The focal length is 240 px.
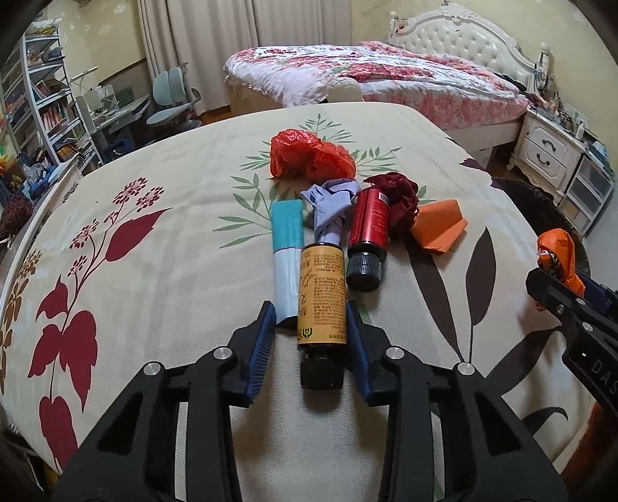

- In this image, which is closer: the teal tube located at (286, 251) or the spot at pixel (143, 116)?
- The teal tube located at (286, 251).
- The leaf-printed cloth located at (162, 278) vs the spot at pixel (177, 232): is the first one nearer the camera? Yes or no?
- Yes.
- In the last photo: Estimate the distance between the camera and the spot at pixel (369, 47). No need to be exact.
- 168 cm.
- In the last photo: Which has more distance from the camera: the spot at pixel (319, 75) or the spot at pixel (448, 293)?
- The spot at pixel (319, 75).
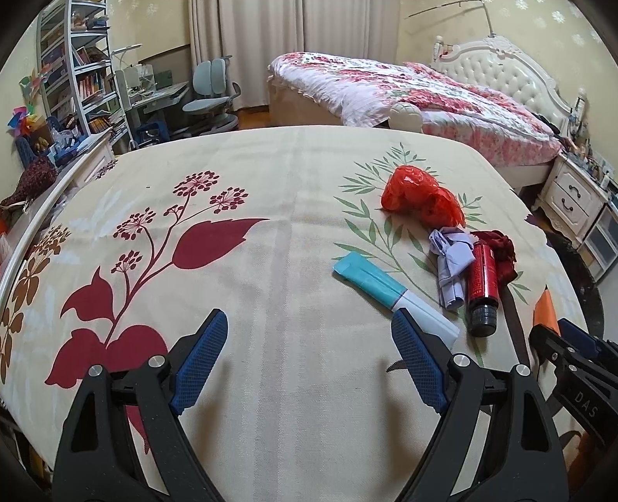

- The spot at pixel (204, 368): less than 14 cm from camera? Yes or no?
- Yes.
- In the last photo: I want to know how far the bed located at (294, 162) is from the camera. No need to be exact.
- 27 cm.
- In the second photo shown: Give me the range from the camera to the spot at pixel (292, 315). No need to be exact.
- 14 cm.
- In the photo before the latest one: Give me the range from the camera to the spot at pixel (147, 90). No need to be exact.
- 174 cm.
